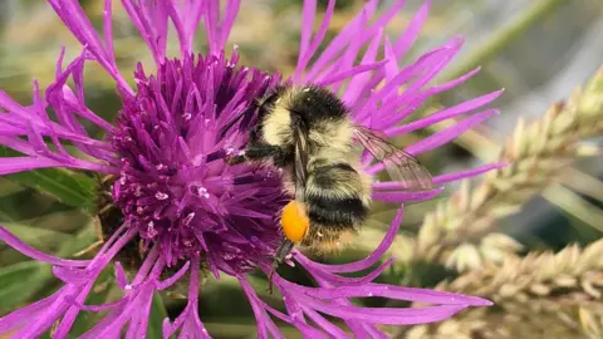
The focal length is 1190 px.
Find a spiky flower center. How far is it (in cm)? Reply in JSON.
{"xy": [196, 165], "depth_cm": 9.8}
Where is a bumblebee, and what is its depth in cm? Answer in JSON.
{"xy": [322, 166], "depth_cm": 9.5}
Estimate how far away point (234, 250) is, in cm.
10.0
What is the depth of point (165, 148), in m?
0.10
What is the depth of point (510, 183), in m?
0.11
